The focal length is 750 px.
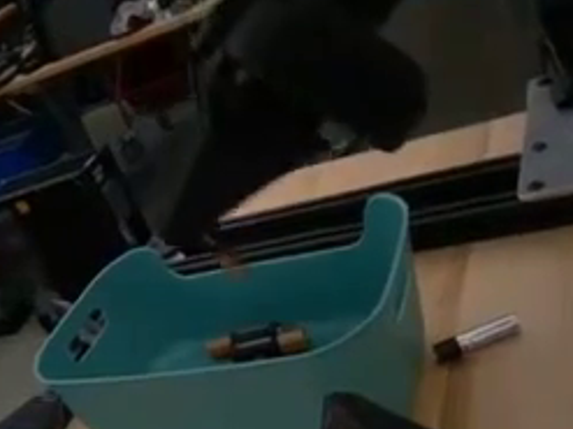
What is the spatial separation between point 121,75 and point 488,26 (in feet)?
5.133

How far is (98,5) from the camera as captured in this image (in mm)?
2660

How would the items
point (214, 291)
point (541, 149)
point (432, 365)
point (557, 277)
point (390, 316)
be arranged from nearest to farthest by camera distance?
point (390, 316)
point (432, 365)
point (557, 277)
point (214, 291)
point (541, 149)

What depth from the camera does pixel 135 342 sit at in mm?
493

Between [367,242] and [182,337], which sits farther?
[182,337]

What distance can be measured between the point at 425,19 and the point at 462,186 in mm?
3430

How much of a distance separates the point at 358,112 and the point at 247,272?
0.255m

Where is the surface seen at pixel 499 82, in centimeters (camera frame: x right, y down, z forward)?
(68.6, -43.1, 279.3)

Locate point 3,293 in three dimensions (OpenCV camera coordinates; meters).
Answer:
(-1.043, 0.284, 2.642)

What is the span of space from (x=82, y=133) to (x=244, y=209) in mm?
2753

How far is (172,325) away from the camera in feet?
1.678

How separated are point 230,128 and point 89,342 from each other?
21.0 cm

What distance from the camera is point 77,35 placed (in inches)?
107.21

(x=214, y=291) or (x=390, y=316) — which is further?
(x=214, y=291)

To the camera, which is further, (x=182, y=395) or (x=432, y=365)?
(x=432, y=365)

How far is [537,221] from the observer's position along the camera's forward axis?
1.634ft

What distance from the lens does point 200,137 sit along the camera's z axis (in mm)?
312

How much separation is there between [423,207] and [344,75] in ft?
1.047

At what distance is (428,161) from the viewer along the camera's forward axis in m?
0.633

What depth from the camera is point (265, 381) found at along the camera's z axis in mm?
341

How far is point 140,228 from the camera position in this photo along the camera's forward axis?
2.417 metres

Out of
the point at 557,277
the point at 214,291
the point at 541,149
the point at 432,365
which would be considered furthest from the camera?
the point at 541,149

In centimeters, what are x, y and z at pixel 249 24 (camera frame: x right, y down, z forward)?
(-1.2, -5.6, 23.5)
